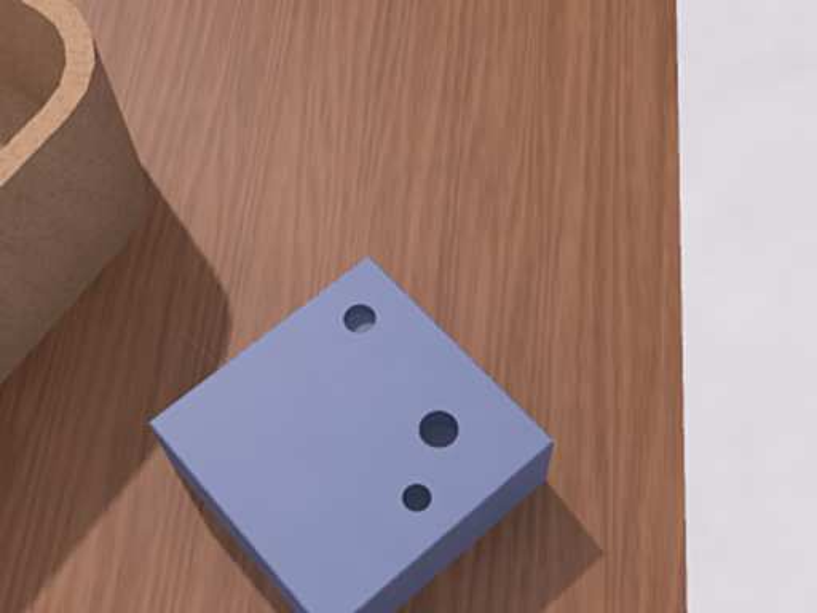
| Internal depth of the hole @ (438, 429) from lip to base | 1 centimeter |
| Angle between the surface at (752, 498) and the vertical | 90° |
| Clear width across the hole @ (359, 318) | 1 centimeter |
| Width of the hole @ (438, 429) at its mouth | 1 centimeter |
